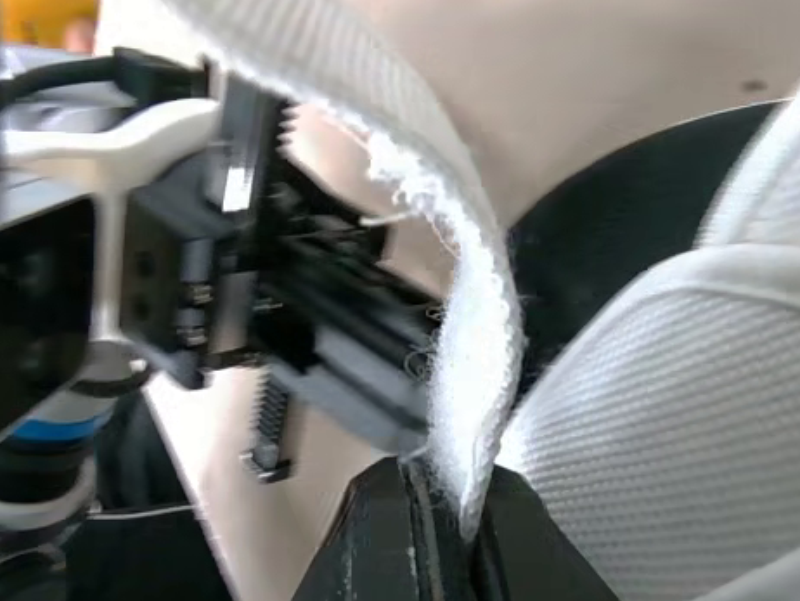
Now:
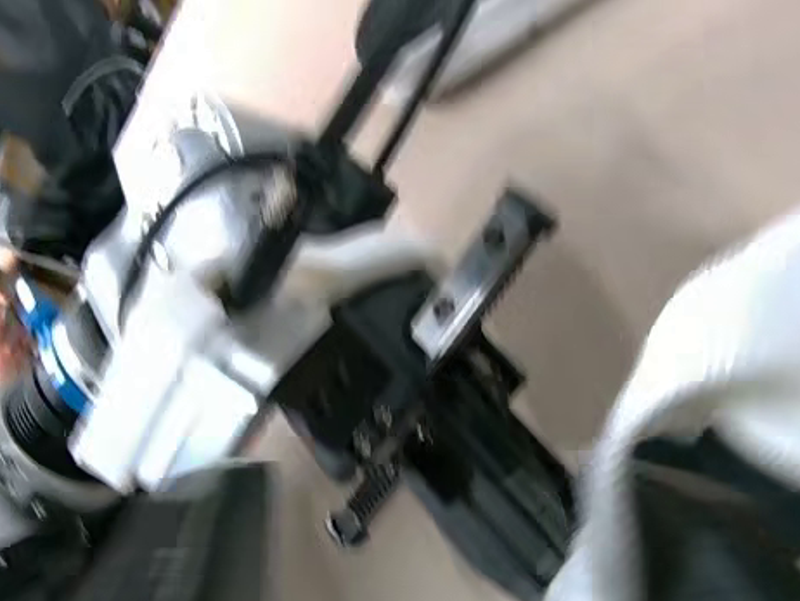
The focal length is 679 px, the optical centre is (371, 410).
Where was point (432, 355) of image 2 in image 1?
[229, 209]
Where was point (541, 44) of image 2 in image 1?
out of view
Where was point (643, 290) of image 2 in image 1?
[492, 79]
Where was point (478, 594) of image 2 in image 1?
hidden
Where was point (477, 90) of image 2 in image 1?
out of view
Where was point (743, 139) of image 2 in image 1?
out of view
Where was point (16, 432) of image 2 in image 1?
out of view
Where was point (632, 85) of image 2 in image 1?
out of view
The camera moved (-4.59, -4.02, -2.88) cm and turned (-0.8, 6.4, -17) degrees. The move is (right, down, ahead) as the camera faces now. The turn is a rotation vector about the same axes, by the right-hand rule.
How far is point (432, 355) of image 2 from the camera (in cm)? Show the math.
Match in image 1: (229, 209)
Lens distortion: small
With the camera's turn undone = (229, 209) rotated by (0.8, -6.4, 17) degrees = (217, 148)
Parallax in x = 217 − 432 = -215 px
Pixels from centre = 217 − 371 = -154 px
Depth = (focal length × move right − pixels from centre × move ahead) / parallax = (679 × (-4.59) − (-154) × (-2.88)) / (-215) = (-3116.61 − 443.52) / (-215) = -3560.13 / (-215) = 16.6 cm
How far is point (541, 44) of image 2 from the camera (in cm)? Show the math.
Match in image 1: out of view, so can't triangulate
Depth ≈ 26.6 cm
